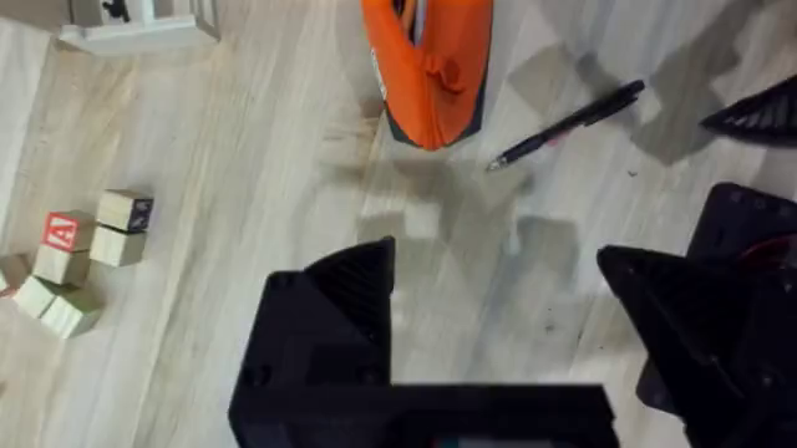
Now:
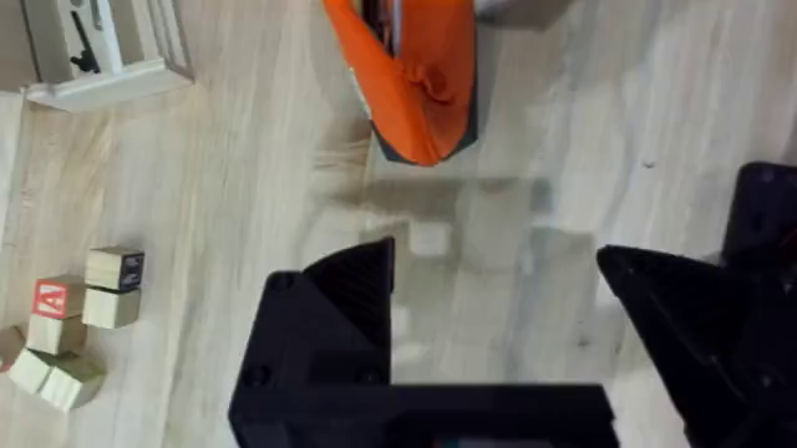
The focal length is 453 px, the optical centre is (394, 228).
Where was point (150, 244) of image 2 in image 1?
[160, 191]
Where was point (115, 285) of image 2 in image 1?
[124, 226]
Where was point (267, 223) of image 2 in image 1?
[274, 184]
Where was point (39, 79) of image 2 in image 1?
[71, 20]
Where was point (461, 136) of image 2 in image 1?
[466, 125]
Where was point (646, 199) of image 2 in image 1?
[625, 205]
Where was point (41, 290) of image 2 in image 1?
[53, 223]
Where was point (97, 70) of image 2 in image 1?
[128, 18]
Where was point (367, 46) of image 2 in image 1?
[392, 32]
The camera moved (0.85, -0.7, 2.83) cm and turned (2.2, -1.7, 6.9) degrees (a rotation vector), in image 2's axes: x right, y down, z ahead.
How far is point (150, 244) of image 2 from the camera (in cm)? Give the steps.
Match in image 1: (160, 191)
Lens distortion: small
Corrected for the turn = (160, 191) rotated by (-2.2, 1.7, -6.9) degrees = (175, 236)
Shift in x = 175 − 150 = 25 px
Pixels from centre = 175 − 394 = -219 px
Depth = (focal length × move right − pixels from centre × move ahead) ÷ shift = (453 × 0.85 − (-219) × 2.83) ÷ 25 = (385.05 − (-619.77)) ÷ 25 = 1004.82 ÷ 25 = 40.2 cm
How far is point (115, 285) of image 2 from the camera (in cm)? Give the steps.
Match in image 1: (124, 226)
Lens distortion: small
Corrected for the turn = (124, 226) rotated by (-2.2, 1.7, -6.9) degrees = (144, 274)
Shift in x = 144 − 115 = 29 px
Pixels from centre = 144 − 394 = -250 px
Depth = (focal length × move right − pixels from centre × move ahead) ÷ shift = (453 × 0.85 − (-250) × 2.83) ÷ 29 = (385.05 − (-707.5)) ÷ 29 = 1092.55 ÷ 29 = 37.7 cm
